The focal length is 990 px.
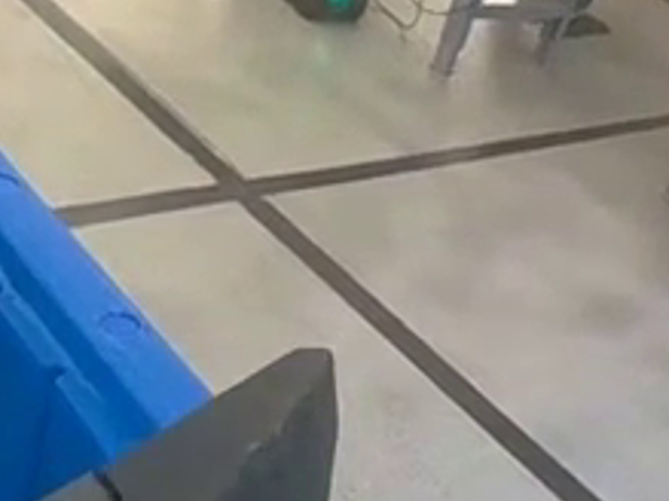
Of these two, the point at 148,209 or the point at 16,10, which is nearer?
the point at 148,209

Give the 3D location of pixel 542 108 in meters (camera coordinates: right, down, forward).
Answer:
(0.710, -0.482, 3.277)

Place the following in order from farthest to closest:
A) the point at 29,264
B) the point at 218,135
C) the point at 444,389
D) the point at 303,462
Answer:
the point at 218,135 > the point at 444,389 > the point at 29,264 > the point at 303,462

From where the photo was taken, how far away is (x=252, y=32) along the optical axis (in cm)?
314.8

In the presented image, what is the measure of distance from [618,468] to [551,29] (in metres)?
2.216

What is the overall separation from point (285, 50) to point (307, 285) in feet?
4.021

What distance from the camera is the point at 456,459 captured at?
1780 mm

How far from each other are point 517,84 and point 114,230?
177.8 cm

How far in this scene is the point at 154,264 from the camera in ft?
6.682

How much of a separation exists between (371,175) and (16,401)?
2.355 meters

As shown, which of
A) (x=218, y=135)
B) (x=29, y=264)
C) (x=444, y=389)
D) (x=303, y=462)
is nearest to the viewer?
(x=303, y=462)

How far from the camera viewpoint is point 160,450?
0.084 meters

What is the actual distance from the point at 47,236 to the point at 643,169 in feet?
9.958

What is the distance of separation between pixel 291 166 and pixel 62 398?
2.288 m

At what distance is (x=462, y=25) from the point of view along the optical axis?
320.8 cm

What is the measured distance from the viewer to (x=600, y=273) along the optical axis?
247.5 cm

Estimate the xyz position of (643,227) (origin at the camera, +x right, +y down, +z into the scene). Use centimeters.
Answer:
(89.6, -6.6, 275.5)

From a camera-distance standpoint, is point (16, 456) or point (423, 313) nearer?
point (16, 456)

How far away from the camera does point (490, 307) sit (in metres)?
2.211

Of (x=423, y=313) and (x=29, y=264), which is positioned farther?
(x=423, y=313)

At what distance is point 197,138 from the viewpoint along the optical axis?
2500 mm

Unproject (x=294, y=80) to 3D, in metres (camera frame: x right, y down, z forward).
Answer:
(-0.105, -0.498, 2.940)

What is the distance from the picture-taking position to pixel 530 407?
194.6 cm
